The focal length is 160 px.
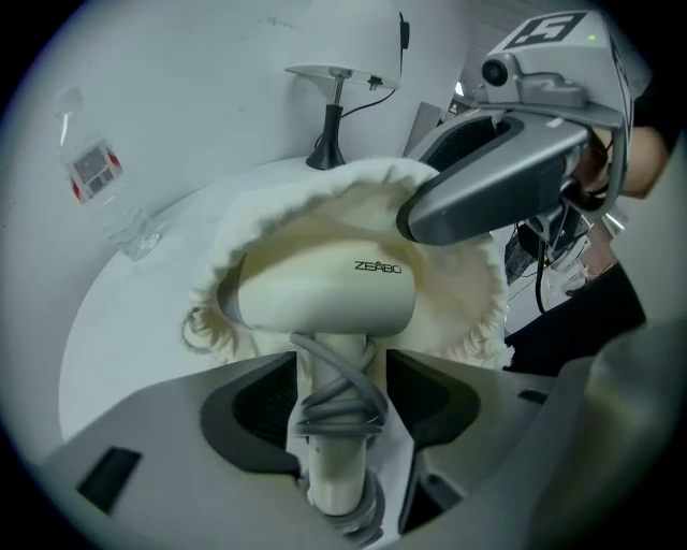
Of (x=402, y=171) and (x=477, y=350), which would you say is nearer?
(x=402, y=171)

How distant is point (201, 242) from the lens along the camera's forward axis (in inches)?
6.41

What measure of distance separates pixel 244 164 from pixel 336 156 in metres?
0.202

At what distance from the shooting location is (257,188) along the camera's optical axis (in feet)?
0.801

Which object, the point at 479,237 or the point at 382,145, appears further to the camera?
the point at 382,145

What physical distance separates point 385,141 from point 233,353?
867mm

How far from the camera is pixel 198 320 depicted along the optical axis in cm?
6.8

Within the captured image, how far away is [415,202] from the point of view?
0.201 feet

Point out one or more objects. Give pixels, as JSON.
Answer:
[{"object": "cream hair dryer", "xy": [323, 289]}]

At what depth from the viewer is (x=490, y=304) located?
0.081m

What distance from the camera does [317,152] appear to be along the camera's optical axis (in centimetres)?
30.6

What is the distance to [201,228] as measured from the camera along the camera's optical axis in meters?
0.175

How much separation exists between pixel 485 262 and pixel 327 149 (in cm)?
36.8

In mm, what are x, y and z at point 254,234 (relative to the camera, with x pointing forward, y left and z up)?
(57, 35, 16)

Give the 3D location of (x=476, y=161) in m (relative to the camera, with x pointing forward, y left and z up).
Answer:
(0.046, -0.053, 0.046)

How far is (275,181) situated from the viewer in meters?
0.266

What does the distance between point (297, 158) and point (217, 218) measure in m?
0.276

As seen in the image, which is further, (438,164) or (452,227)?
(438,164)
